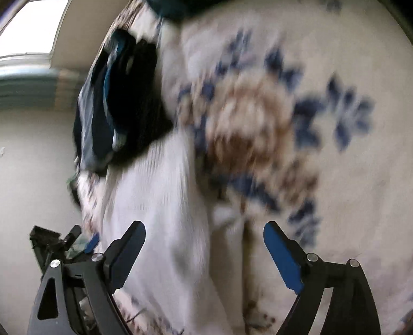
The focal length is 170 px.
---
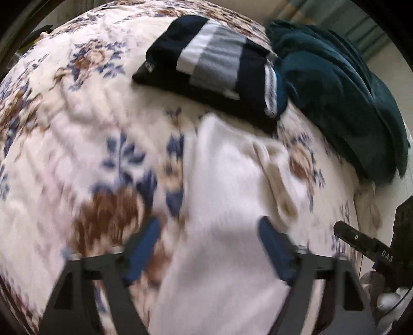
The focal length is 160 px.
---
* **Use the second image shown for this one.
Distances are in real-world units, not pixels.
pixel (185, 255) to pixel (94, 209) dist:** 14.0 centimetres.
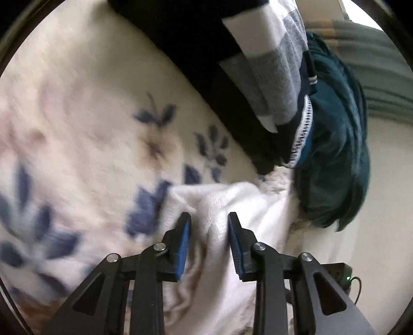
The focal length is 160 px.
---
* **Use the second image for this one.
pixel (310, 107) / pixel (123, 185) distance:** 53.3 centimetres.
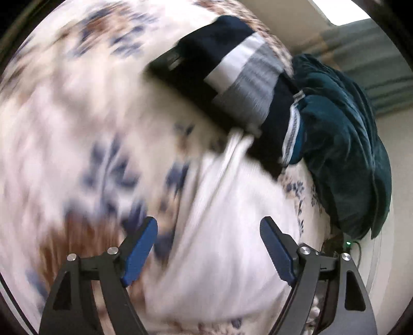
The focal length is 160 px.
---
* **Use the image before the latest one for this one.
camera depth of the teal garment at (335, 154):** 36.1 centimetres.
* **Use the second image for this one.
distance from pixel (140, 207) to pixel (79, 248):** 11.1 centimetres.
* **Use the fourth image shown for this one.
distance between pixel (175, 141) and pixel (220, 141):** 7.8 centimetres.
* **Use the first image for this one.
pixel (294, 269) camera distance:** 6.2 centimetres.
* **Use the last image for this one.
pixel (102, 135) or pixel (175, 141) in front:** Pixel (102, 135).
